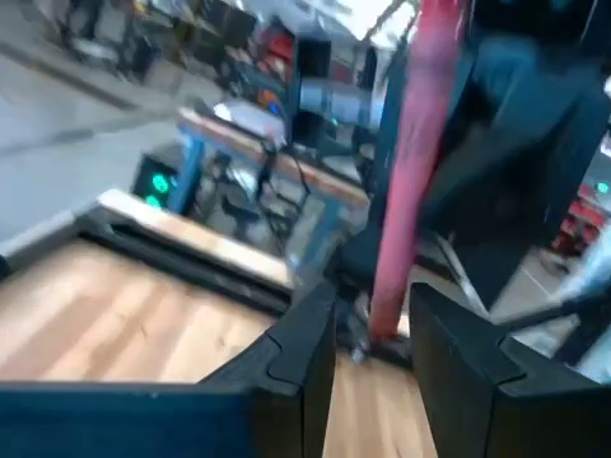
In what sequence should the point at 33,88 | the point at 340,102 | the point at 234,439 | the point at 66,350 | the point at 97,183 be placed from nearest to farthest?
1. the point at 234,439
2. the point at 340,102
3. the point at 66,350
4. the point at 97,183
5. the point at 33,88

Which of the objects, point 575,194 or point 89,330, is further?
point 89,330

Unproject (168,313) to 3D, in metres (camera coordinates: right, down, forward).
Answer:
(-0.165, 0.103, 0.515)

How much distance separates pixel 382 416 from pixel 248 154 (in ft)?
3.958

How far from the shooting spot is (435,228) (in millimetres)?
106

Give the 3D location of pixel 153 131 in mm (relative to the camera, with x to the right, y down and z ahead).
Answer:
(-1502, -969, 4232)

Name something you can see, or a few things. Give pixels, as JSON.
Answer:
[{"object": "blurred red crayon", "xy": [419, 153]}]

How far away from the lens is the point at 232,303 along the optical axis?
590 millimetres

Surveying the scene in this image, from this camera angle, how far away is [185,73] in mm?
5639

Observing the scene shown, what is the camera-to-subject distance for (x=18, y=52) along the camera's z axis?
14.412ft

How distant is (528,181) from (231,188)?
2.742m

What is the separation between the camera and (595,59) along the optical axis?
0.145m

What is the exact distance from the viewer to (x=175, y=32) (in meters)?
5.453

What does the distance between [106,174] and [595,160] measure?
3.169 m

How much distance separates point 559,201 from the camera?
0.131 m

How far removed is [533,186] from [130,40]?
6.235 meters

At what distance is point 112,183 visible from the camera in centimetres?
286.2

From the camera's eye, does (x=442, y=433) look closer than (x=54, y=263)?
Yes
